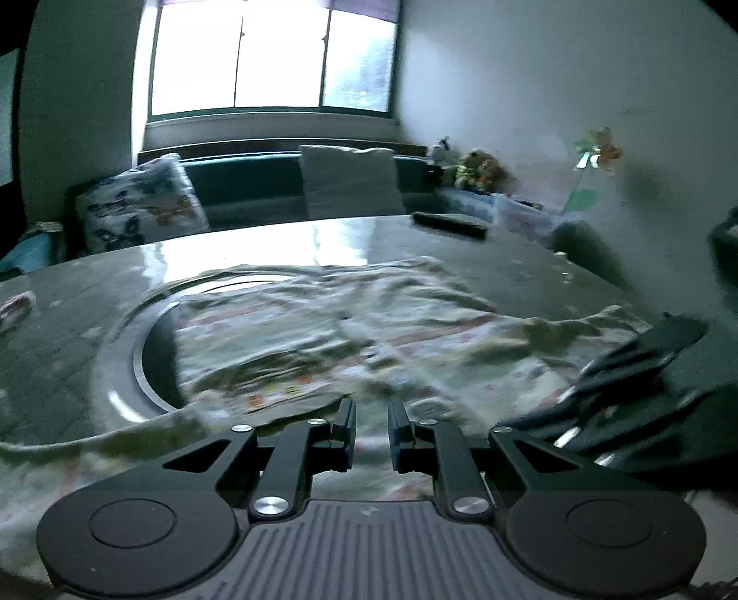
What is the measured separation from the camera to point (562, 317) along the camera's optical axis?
391 mm

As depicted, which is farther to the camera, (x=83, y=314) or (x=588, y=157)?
(x=588, y=157)

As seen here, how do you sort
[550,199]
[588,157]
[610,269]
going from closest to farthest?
[588,157], [610,269], [550,199]

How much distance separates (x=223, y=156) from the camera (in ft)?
5.508

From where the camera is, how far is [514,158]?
70.33 inches

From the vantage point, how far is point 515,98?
162.3 cm

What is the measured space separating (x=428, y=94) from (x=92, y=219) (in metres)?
2.448

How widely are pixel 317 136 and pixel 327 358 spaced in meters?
2.647

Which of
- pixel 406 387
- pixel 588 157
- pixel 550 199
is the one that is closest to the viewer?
pixel 406 387

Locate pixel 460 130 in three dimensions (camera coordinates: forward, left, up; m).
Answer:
(2.092, -0.624, 1.358)

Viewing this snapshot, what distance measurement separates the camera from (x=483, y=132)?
6.336ft

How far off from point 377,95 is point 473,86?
102.3 cm

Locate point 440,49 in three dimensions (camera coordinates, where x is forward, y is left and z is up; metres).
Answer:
(1.965, -0.521, 2.092)

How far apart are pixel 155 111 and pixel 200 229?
143.1cm

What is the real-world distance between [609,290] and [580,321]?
0.751 feet

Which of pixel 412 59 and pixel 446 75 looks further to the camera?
pixel 412 59

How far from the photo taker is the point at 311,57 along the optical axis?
2.130 metres

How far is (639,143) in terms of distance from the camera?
3.511 feet

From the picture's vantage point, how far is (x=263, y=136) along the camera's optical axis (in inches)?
87.38

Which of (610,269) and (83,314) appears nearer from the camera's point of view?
(83,314)

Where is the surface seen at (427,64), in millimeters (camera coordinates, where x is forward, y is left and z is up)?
(2140, -441, 2067)

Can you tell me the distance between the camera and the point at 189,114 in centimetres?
194.4

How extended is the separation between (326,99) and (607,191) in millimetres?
2235
